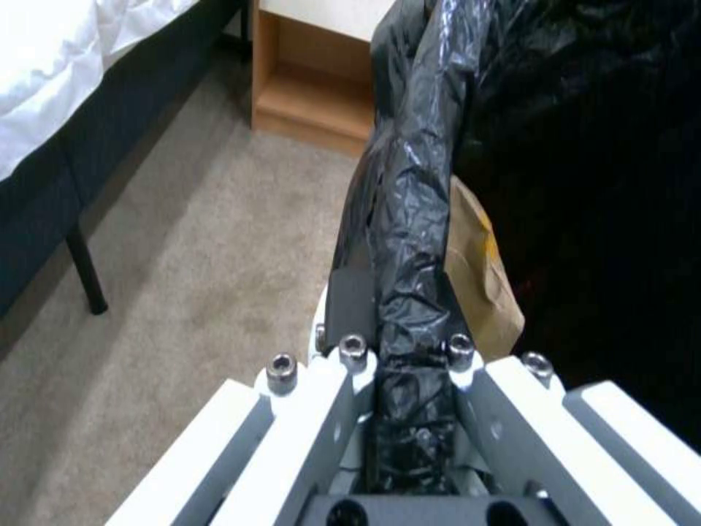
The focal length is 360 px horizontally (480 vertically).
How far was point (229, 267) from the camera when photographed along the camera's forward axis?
30.29 inches

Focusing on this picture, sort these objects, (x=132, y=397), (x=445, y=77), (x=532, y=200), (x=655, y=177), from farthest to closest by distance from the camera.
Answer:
1. (x=132, y=397)
2. (x=532, y=200)
3. (x=655, y=177)
4. (x=445, y=77)

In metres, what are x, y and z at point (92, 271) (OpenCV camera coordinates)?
(-0.450, 0.013, 0.608)

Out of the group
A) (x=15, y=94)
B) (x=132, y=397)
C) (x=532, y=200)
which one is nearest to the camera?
(x=532, y=200)

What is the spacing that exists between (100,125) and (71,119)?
5.9cm

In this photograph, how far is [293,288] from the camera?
774 mm

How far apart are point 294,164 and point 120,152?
1.638ft

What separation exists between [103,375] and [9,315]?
192 millimetres

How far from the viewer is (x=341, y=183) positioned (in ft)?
3.340

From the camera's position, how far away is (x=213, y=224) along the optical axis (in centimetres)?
82.9

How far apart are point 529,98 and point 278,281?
2.093ft

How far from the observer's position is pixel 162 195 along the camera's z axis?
842 millimetres

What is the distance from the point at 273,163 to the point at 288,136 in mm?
125

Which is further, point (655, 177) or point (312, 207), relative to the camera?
point (312, 207)

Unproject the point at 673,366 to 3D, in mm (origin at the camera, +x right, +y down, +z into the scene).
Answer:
(184, 45, 201)

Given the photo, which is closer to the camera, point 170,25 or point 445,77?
point 445,77

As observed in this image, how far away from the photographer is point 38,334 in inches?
23.56

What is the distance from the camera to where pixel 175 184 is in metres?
0.874

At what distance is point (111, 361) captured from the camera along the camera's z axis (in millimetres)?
602

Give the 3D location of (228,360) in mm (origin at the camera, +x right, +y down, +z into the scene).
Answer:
(-227, 136, 650)

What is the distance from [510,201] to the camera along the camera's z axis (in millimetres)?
248

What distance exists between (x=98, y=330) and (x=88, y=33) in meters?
0.393
